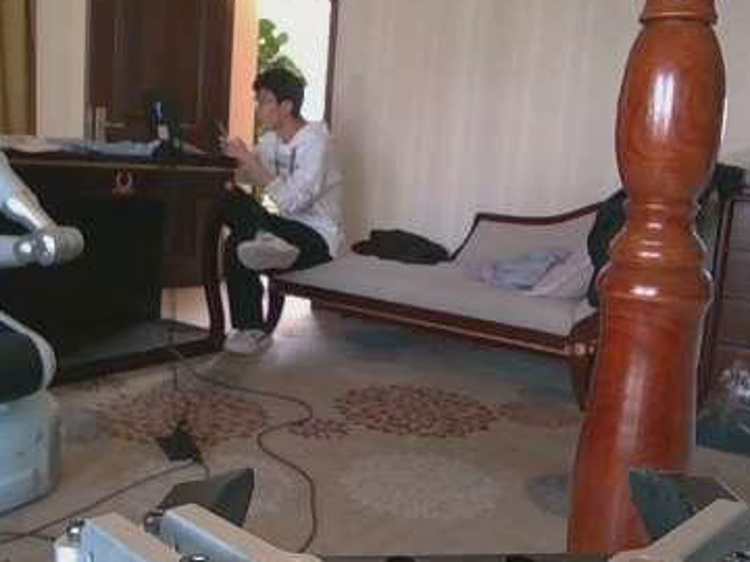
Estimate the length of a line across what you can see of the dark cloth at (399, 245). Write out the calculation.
Actual size ≈ 42.3 cm
Opposite edges: (364, 240), (447, 252)
Size in the image = √((447 - 364)² + (252 - 240)²) = 84 px
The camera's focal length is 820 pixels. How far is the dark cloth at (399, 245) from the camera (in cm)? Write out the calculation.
Depth = focal length × actual size / size in the image = 820 × 42.3 / 84 = 412.9 cm
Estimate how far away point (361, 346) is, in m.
3.83
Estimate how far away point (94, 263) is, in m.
3.12
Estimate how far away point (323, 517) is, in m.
2.05
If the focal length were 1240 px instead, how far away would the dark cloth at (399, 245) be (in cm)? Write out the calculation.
Depth = focal length × actual size / size in the image = 1240 × 42.3 / 84 = 624.4 cm
